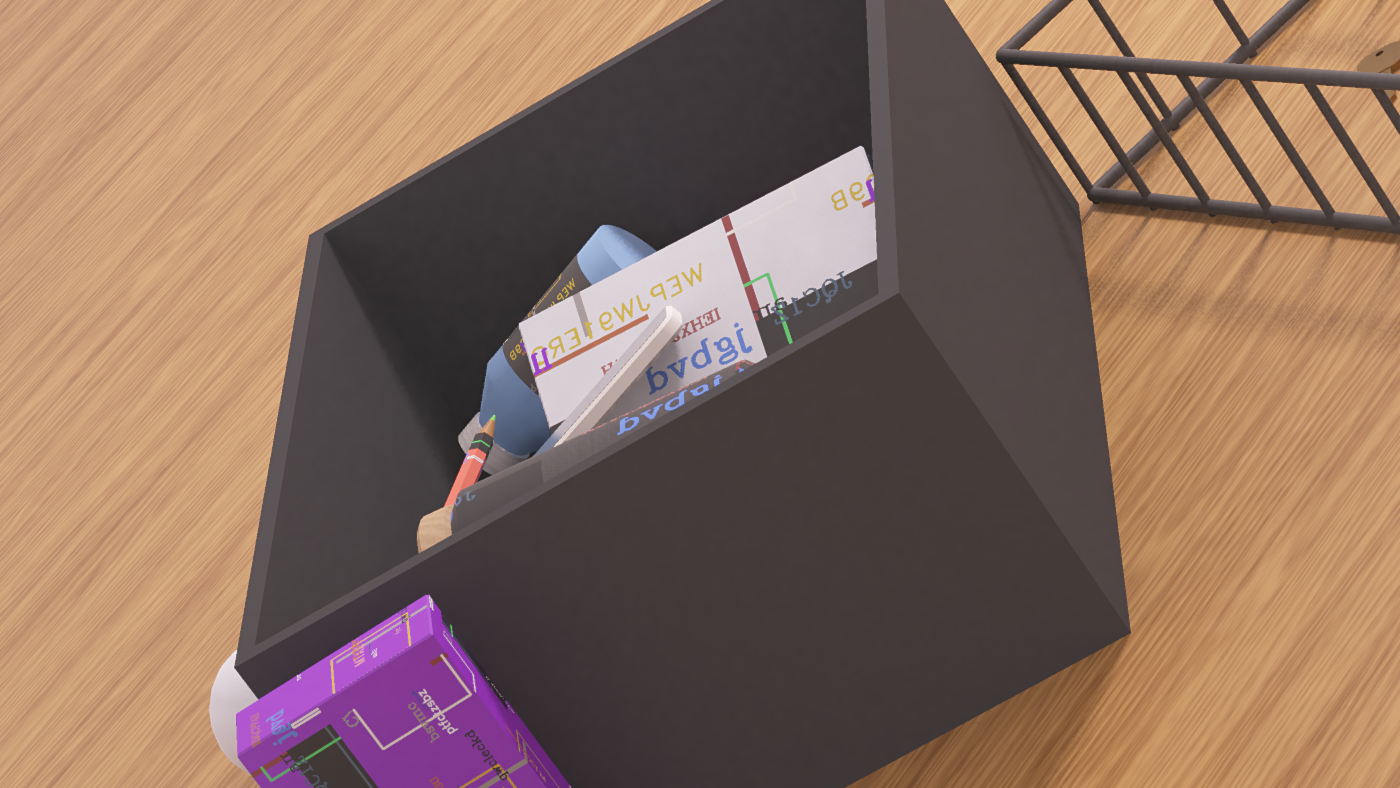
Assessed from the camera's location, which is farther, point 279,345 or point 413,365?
point 279,345

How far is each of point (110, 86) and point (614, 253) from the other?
111.7 cm

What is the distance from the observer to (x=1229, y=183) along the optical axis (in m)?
2.448

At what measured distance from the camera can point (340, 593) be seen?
2300 mm

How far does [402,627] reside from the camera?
211.6 cm

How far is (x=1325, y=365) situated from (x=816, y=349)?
25.0 centimetres

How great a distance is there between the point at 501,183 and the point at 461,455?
0.126 m

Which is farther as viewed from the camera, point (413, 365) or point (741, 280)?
point (413, 365)

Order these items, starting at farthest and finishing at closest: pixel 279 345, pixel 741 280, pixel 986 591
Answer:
pixel 279 345 → pixel 741 280 → pixel 986 591

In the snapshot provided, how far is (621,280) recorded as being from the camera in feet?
7.699

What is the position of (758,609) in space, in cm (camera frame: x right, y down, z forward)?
(2.2, 8.2, 216.1)

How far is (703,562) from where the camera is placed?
2.152 metres

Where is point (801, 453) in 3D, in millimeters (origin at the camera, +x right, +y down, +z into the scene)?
(38, 22, 2131)

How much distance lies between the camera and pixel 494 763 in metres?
2.118

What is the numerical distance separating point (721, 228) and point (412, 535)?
0.203 metres

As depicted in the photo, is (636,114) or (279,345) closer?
(636,114)

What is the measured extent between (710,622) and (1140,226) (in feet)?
1.278

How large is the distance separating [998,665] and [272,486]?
0.327 meters

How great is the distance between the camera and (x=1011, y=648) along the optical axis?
2168 mm

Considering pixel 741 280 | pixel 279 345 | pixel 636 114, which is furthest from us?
pixel 279 345

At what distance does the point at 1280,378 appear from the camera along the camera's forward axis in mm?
2267

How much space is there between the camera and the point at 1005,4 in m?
2.770

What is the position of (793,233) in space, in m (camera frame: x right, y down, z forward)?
(0.038, -0.066, 2.318)
